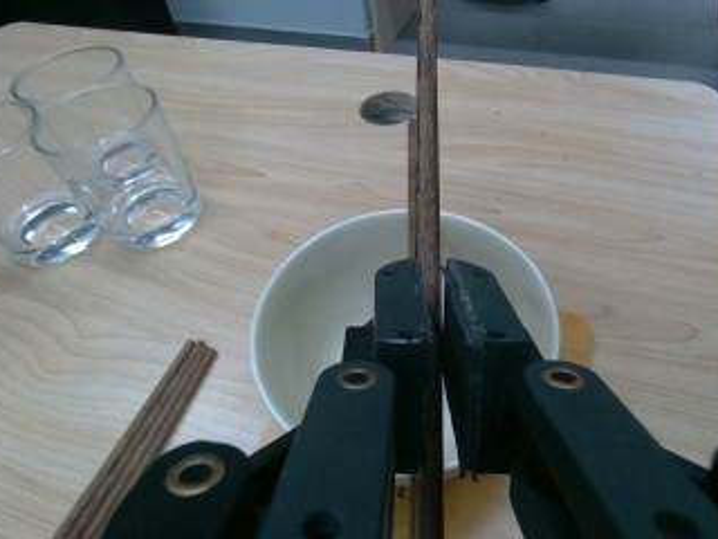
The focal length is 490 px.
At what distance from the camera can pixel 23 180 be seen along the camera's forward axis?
302 millimetres

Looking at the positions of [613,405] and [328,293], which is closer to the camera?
[613,405]

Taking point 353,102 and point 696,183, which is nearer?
point 696,183

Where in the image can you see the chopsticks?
(427, 135)

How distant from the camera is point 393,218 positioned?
229 mm

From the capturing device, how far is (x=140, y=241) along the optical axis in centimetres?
33.4

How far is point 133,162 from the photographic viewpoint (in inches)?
11.48

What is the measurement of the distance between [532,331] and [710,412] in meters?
0.103

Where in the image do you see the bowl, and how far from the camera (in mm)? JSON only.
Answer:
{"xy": [304, 304], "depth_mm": 226}

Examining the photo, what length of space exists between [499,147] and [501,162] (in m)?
0.018

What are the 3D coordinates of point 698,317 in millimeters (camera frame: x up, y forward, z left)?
(-25, 245, -179)

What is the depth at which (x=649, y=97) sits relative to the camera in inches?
14.40

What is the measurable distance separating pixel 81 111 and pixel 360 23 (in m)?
1.434

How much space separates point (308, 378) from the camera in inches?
8.67

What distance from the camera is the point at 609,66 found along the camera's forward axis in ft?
4.627

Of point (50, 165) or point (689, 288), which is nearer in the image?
point (689, 288)

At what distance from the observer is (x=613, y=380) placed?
0.231 m

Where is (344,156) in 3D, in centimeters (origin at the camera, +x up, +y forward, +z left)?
(8.6, 37.3, 1.1)

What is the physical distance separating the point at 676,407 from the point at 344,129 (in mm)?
297
